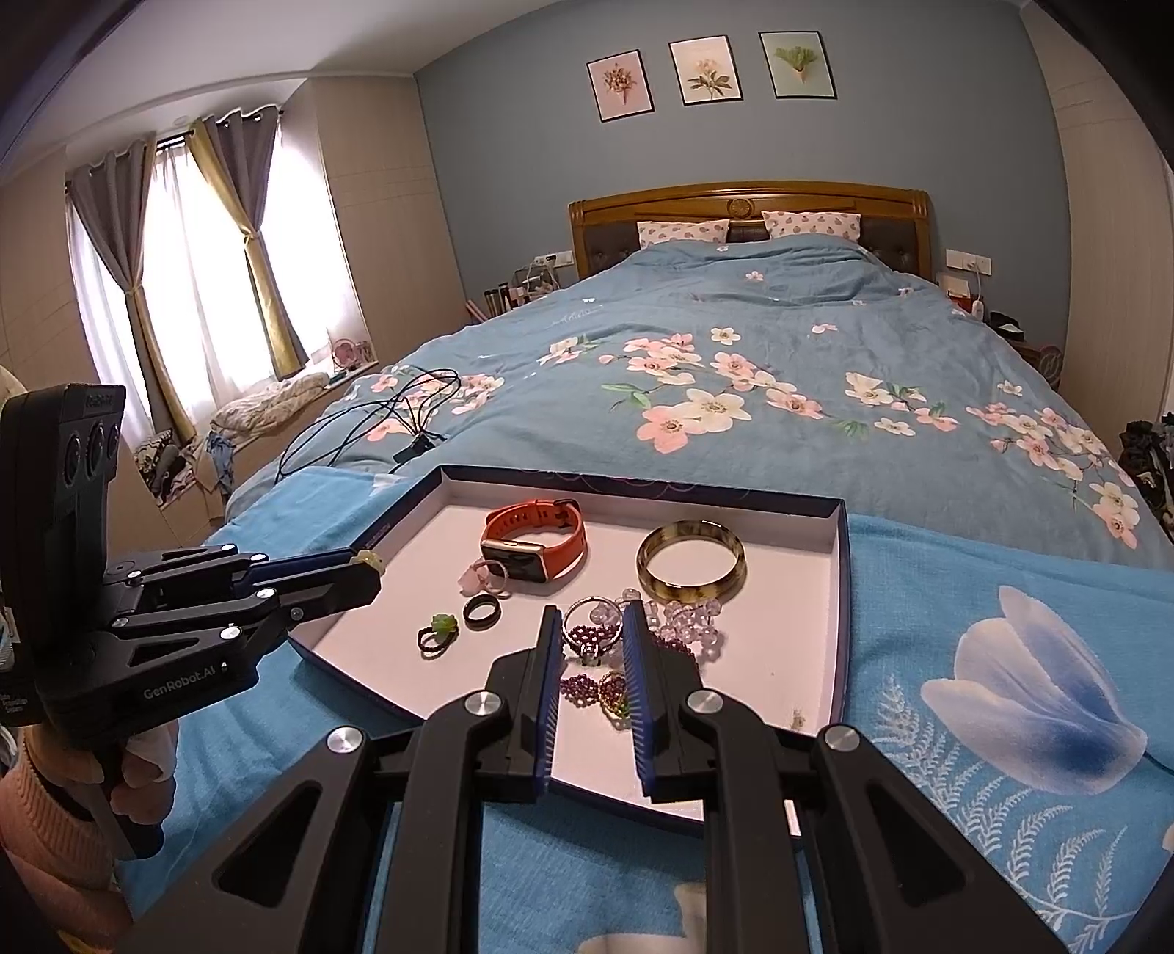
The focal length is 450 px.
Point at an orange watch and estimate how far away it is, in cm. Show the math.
Position in the image: (527, 561)
Endpoints: (480, 542), (585, 540)
Apparent size = sqrt((585 - 480)^2 + (542 - 540)^2) = 105 px
Real size: about 6.3 cm
Distance from the camera = focal length * real size / apparent size = 450 * 6.3 / 105 = 27.0 cm
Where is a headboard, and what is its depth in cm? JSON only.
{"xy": [894, 216], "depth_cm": 130.6}
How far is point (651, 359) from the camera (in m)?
0.66
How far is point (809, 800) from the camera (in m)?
0.06
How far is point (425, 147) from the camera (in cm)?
206.7
